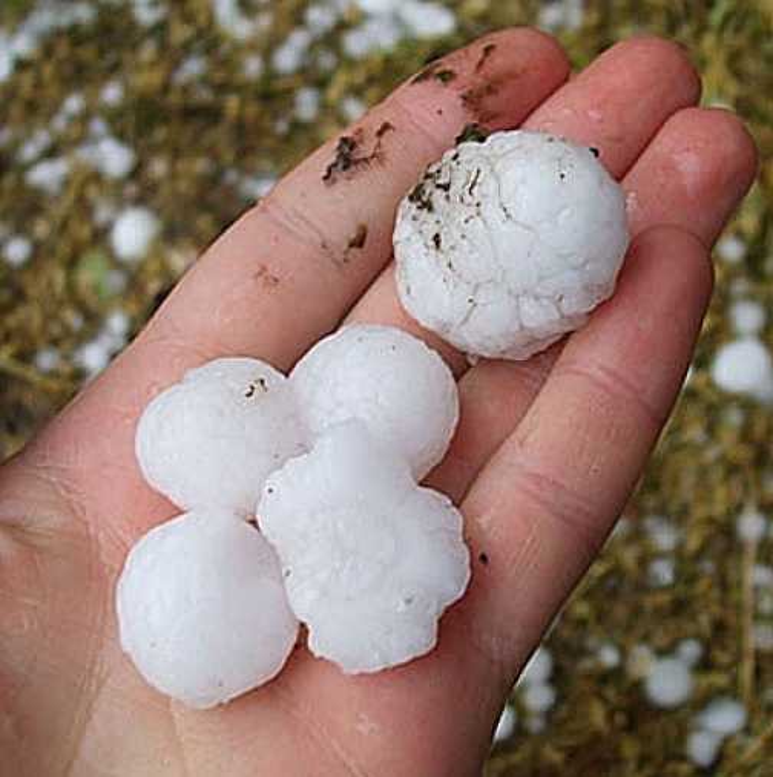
For pixel [648, 659] versus pixel [511, 650], closer to the camera is pixel [511, 650].
From the lens, the white ice ball at [362, 550] is about 373 mm away.
Measured from the camera, pixel [698, 232] is 411 mm away.
Seen from the camera, pixel [233, 414] lies at a depth of 392 mm.
